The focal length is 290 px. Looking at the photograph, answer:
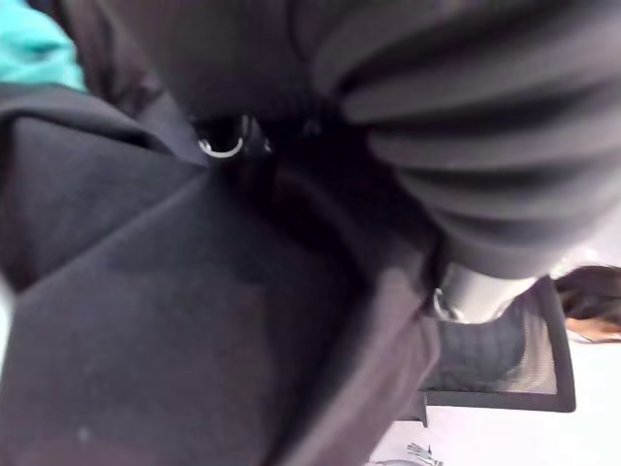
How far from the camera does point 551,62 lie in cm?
4.4

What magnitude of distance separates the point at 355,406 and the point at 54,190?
4.38 inches

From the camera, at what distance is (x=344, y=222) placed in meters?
0.077

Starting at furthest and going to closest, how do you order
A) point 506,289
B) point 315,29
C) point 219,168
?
1. point 219,168
2. point 506,289
3. point 315,29

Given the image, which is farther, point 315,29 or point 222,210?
point 222,210

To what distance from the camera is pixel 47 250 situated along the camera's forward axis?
8.5 centimetres

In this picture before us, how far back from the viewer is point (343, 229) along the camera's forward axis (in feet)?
0.254

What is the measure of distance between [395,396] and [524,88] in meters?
0.079

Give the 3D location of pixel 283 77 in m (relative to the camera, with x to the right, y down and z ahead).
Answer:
(-0.008, -0.038, 0.068)

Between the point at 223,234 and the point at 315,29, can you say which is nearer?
the point at 315,29

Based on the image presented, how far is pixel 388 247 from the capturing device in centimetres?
7.6

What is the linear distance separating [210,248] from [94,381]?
40 mm

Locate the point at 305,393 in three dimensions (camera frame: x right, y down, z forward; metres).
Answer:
(-0.003, 0.036, 0.069)

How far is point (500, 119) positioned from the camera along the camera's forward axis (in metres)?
0.053

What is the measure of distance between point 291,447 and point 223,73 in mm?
88

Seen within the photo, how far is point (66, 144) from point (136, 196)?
3.4 centimetres

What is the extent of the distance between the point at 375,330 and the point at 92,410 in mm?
66

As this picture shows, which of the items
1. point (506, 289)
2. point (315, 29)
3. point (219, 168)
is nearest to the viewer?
point (315, 29)

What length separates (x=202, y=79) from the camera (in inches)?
2.80

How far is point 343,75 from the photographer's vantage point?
0.059 metres

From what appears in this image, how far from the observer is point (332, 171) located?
0.260 ft

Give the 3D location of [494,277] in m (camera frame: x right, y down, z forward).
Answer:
(0.042, 0.008, 0.071)
